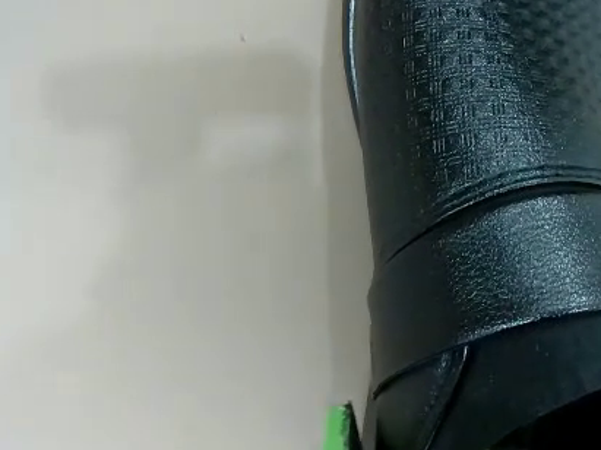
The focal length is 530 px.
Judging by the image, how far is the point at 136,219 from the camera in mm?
168

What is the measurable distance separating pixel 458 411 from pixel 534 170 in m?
0.05

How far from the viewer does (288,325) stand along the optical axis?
18.4 centimetres

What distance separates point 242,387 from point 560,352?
0.431 ft

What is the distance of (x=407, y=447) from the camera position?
0.312ft

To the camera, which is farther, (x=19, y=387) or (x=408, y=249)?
(x=19, y=387)

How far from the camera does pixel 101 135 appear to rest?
6.29 inches

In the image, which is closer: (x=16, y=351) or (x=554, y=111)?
(x=554, y=111)

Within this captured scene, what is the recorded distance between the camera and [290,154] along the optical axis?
0.17 metres

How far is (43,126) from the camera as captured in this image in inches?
6.17

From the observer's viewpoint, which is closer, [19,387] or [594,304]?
[594,304]

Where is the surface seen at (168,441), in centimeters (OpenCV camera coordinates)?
(-5.3, 8.3, 19.2)

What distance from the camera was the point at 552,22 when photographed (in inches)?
4.18

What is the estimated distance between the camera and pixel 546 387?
0.269ft

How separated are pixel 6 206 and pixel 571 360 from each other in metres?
0.17

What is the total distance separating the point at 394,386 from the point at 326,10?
0.372ft

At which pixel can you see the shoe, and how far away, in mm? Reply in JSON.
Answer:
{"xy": [506, 196], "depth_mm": 94}

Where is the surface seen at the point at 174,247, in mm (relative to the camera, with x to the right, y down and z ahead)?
(-42, 7, 172)
